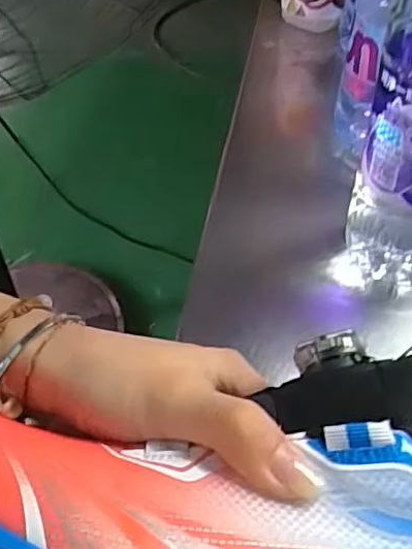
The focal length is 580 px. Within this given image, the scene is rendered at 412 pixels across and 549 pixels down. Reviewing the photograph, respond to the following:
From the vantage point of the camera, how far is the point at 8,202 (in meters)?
0.838

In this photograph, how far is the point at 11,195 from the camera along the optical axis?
0.834 metres

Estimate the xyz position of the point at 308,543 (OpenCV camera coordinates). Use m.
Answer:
(0.029, 0.078, 0.180)

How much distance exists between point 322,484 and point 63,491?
3.22 inches

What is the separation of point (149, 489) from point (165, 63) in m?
1.706

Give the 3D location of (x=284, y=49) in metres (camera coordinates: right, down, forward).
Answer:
(0.073, -0.211, 0.538)

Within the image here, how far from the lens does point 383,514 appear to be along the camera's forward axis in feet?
0.616

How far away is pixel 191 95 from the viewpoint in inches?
67.89

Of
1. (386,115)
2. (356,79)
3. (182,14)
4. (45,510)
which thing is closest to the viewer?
(45,510)

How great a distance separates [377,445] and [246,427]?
1.67 inches

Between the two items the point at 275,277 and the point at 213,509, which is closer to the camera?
the point at 213,509

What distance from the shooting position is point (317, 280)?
364mm

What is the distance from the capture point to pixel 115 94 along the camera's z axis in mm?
1845

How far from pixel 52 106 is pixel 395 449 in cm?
188.2

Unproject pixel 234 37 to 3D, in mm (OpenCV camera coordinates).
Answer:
(82, -681, 1640)

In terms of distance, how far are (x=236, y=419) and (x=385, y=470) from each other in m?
0.048

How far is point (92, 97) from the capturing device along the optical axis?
1.874m

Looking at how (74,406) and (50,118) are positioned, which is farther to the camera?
(50,118)

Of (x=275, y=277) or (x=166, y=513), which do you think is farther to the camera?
(x=275, y=277)

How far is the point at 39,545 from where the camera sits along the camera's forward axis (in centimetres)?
17.2

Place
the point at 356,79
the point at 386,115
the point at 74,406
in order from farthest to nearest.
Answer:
1. the point at 356,79
2. the point at 386,115
3. the point at 74,406

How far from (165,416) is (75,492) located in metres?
0.039

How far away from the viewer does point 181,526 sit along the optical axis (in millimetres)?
180
